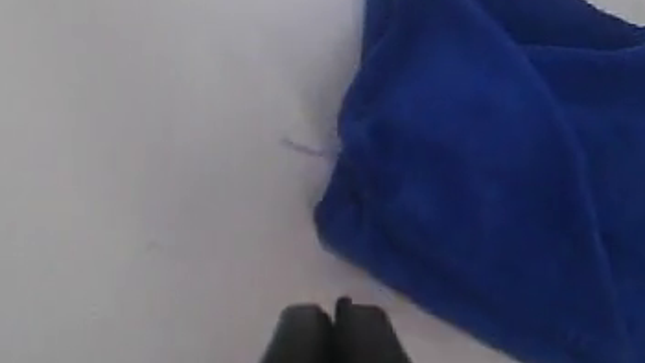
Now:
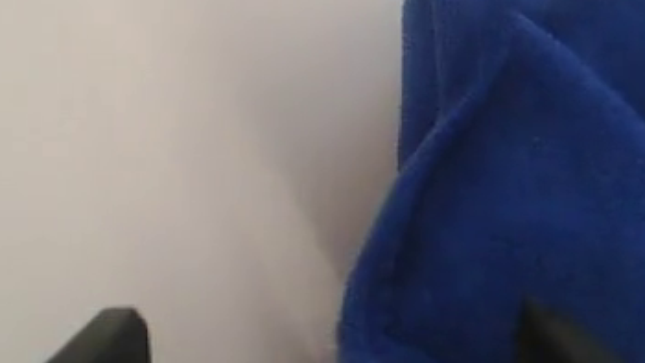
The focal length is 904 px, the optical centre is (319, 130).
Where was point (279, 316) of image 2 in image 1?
[288, 152]
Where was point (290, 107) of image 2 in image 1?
[290, 33]
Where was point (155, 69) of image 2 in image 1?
[205, 3]
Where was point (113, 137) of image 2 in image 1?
[180, 41]
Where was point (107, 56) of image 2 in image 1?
out of view
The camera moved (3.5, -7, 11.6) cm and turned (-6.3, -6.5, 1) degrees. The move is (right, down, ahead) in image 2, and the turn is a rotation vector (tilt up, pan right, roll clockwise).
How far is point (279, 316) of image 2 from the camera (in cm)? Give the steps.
In image 1: (288, 152)
Lens distortion: small
Corrected for the turn = (288, 152) rotated by (6.3, 6.5, -1) degrees = (390, 52)
Disparity in y = 52 - 316 = -264 px
Pixels from centre = 52 - 130 = -78 px
Depth = (focal length · move down - pixels from centre · move ahead) / disparity = (904 · (-7) - (-78) · 11.6) / (-264) = (-6328 - (-904.8)) / (-264) = -5423.2 / (-264) = 20.5 cm
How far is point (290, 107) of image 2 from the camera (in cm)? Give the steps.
In image 1: (290, 33)
Lens distortion: small
Corrected for the turn = (290, 33) rotated by (6.3, 6.5, -1) degrees = (391, -70)
Disparity in y = -70 - 107 = -177 px
Pixels from centre = -70 - 130 = -200 px
Depth = (focal length · move down - pixels from centre · move ahead) / disparity = (904 · (-7) - (-200) · 11.6) / (-177) = (-6328 - (-2320)) / (-177) = -4008 / (-177) = 22.6 cm
